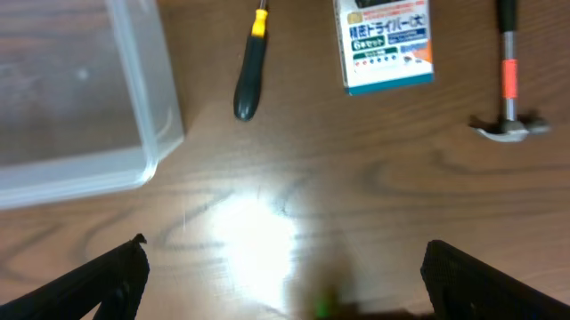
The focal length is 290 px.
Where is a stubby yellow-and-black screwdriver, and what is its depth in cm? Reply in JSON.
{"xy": [248, 89], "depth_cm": 26.5}
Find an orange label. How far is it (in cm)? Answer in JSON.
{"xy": [509, 63], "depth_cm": 26.4}
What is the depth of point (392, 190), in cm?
30.5
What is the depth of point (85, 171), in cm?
30.4
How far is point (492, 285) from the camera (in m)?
0.066
